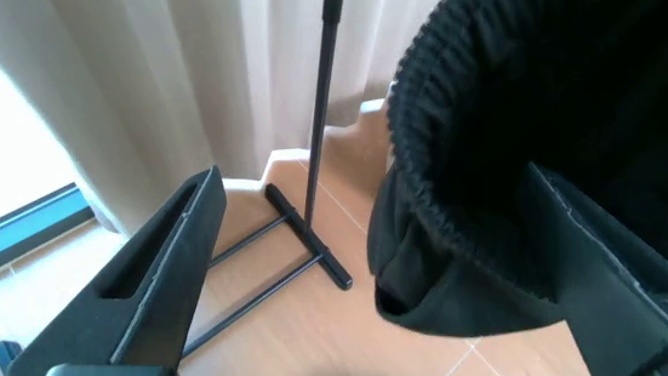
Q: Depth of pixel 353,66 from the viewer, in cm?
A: Approx. 112.8cm
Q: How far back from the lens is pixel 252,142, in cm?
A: Approx. 104.6cm
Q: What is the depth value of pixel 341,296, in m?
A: Approx. 1.075m
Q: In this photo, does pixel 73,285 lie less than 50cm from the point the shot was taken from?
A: No
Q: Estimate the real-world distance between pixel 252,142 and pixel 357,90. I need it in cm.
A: Approx. 37.6cm
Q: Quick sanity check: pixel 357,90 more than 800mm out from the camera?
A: Yes
